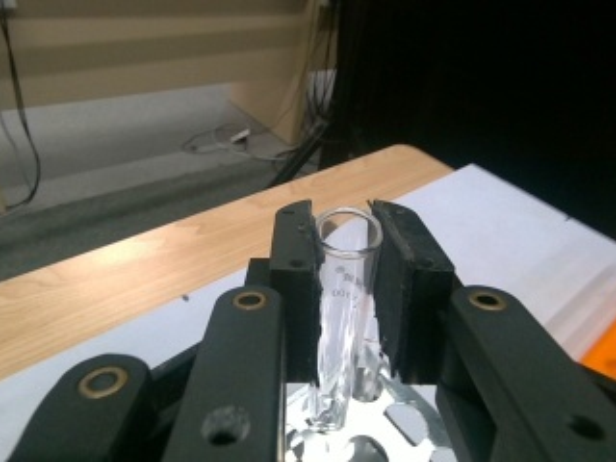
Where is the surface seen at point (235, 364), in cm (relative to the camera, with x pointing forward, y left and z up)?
(5.8, 1.0, -1.8)

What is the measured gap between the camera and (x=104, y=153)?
168.8 cm

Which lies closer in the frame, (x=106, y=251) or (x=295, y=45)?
(x=106, y=251)

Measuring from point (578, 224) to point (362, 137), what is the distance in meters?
1.089

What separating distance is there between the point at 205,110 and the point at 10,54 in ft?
3.541

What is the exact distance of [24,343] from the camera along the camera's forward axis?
0.273 metres

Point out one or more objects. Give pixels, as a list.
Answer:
- clear tube [343, 289]

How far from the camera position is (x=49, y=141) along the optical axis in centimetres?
169.7

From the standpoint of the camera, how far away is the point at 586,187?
39.05 inches

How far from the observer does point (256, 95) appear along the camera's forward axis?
6.655ft

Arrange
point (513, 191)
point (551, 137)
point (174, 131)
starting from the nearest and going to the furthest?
point (513, 191) < point (551, 137) < point (174, 131)

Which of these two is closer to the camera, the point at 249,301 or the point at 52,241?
the point at 249,301

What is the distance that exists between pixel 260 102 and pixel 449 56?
3.426 feet

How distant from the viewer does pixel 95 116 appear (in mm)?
1917

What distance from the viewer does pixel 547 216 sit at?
456 mm

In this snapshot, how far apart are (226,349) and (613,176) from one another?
1133mm

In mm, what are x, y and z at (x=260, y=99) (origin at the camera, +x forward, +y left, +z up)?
(2004, 228, 634)

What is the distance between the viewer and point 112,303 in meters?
0.310
